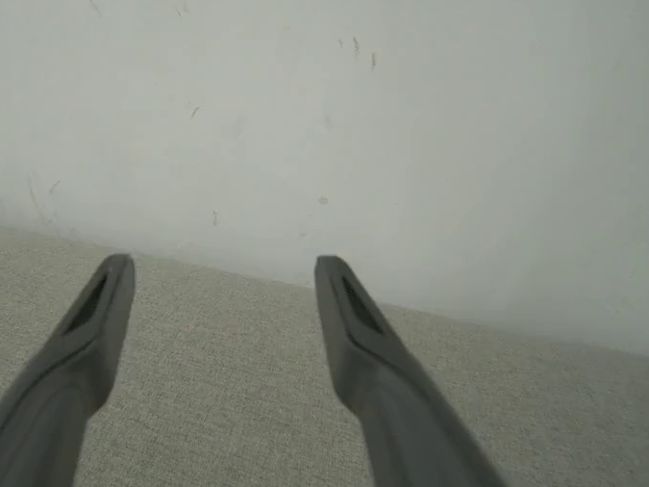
Question: I'd like the distance from the camera to the spot at pixel (136, 45).
(1) 47.3 cm (2) 72.7 cm
Answer: (1) 47.3 cm

Question: is the spot at pixel (525, 344) closer than 100 cm to the camera
(1) No (2) Yes
Answer: (2) Yes

Question: In this image, which is closer: the spot at pixel (605, 244) or the spot at pixel (511, 430)?
(1) the spot at pixel (511, 430) (2) the spot at pixel (605, 244)
Answer: (1) the spot at pixel (511, 430)

Question: What distance is there between the spot at pixel (525, 344) and the spot at pixel (136, 45)?
(1) 28.6 cm (2) 78.8 cm (3) 130.8 cm (4) 47.5 cm
Answer: (4) 47.5 cm

